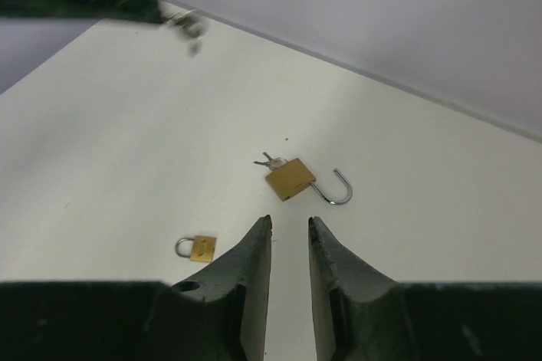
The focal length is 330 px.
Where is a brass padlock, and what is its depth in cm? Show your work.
Location: (202, 249)
Endpoints: (175, 246), (214, 250)
Apparent span = √((214 - 175)² + (250 - 246)²) = 39 px
True span ≈ 5.8 cm
Distance from the camera = focal length × true span / apparent span = 330 × 5.8 / 39 = 49.1 cm
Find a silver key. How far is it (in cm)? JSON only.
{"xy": [274, 162], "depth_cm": 56.3}
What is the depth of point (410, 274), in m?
0.478
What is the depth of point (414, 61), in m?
0.632
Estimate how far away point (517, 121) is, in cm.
62.3
